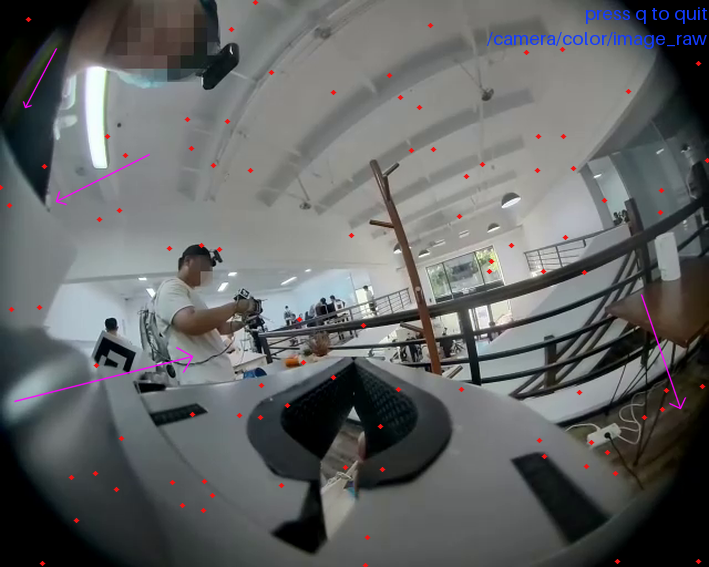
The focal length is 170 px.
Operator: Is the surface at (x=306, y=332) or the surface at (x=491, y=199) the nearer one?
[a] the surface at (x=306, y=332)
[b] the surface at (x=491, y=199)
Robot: a
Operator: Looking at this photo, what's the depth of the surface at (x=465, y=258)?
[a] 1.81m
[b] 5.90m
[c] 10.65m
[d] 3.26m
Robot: b
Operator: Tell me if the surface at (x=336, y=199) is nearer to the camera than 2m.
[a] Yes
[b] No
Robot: b
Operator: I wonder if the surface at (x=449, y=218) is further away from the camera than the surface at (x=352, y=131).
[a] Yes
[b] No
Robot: a
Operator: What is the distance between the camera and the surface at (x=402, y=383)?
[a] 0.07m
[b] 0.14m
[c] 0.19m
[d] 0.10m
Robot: a
